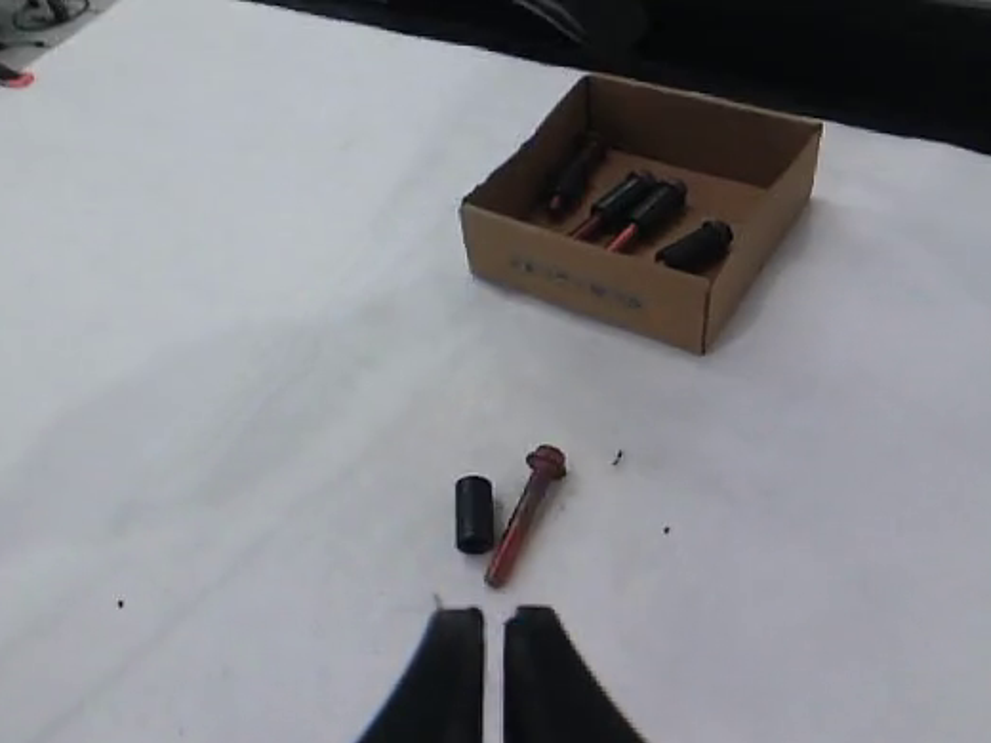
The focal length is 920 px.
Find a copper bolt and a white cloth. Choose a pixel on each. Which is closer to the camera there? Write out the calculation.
Copper bolt: at (547, 465), depth ~ 43.9 cm
White cloth: at (193, 362), depth ~ 52.3 cm
Depths: 43.9 < 52.3
Closer: copper bolt
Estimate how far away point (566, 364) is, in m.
0.493
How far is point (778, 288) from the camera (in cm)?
51.1
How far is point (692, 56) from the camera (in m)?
0.692
